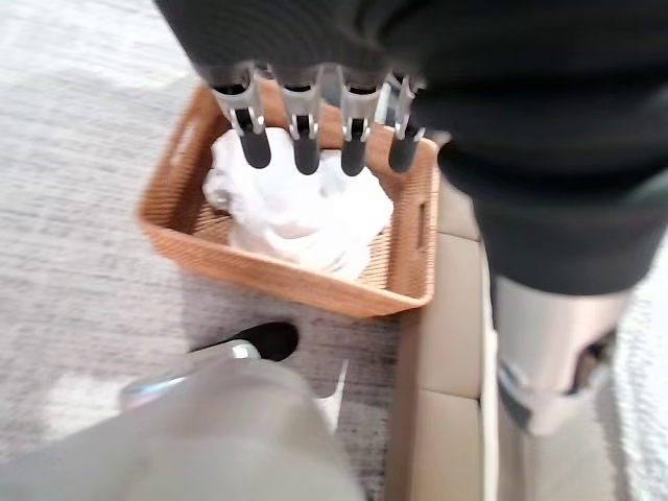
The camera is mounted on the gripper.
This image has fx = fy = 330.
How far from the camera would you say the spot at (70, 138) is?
63.2 centimeters
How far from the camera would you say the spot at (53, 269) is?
56.1 centimeters
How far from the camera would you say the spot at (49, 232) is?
57.7 centimeters
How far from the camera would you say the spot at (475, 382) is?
42.3 centimeters
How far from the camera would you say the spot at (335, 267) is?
51.3 centimeters
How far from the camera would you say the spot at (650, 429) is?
29.5 centimeters
